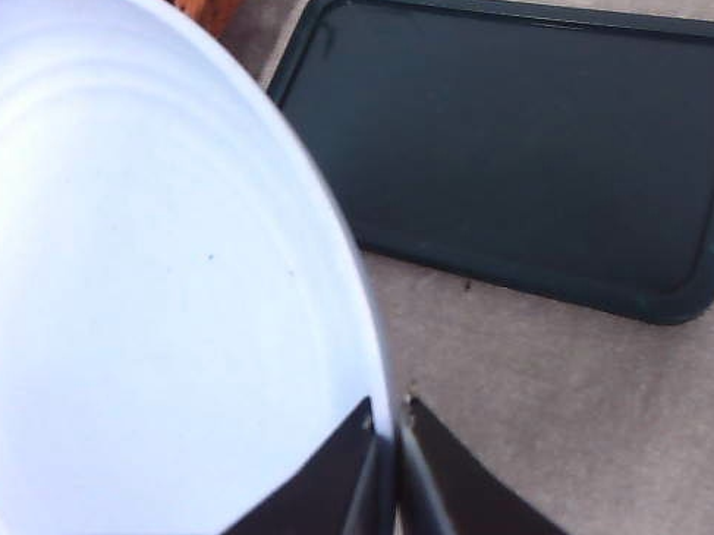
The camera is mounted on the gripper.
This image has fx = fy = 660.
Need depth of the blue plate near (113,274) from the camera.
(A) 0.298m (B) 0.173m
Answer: (B) 0.173m
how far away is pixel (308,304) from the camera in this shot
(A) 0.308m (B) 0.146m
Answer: (B) 0.146m
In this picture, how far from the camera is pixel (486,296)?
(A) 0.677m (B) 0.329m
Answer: (B) 0.329m
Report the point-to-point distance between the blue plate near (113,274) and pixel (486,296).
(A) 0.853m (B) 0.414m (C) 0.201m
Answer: (C) 0.201m
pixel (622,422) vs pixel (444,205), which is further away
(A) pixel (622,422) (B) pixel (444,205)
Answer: (B) pixel (444,205)
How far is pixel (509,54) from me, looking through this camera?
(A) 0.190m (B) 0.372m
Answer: (B) 0.372m
